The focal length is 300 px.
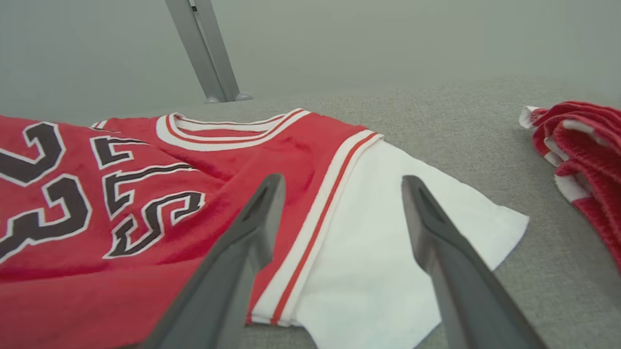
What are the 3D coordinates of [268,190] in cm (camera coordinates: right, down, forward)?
(-1.4, 0.5, 9.9)

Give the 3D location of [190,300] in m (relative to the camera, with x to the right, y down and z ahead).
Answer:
(-0.025, 0.026, 0.065)

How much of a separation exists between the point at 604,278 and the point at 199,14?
640mm

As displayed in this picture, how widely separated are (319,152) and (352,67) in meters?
0.424

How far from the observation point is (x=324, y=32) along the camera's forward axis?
551 millimetres

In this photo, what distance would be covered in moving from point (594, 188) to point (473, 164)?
0.235 feet

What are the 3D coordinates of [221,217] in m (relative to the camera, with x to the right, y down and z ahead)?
(-0.055, 0.026, 0.189)

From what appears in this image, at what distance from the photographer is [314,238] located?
0.584 ft

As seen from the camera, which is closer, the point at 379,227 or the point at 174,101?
the point at 379,227

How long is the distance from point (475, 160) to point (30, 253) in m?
0.297

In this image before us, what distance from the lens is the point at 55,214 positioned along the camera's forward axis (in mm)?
199

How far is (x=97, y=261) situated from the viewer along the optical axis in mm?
179

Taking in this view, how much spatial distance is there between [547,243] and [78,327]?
0.814 feet

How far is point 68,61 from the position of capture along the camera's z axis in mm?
603

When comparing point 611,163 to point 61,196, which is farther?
point 61,196

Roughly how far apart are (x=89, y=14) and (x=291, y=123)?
54.0cm

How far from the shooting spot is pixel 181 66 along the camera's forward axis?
1.995 feet

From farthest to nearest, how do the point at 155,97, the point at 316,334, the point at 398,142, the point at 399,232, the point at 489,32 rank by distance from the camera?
the point at 155,97 > the point at 489,32 > the point at 398,142 > the point at 399,232 > the point at 316,334

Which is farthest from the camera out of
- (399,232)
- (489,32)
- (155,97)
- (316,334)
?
(155,97)

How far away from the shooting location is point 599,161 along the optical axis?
0.505 feet

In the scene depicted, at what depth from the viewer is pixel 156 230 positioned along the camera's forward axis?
0.615 feet

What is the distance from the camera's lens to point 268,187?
10.0 cm

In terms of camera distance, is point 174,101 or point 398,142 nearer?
point 398,142
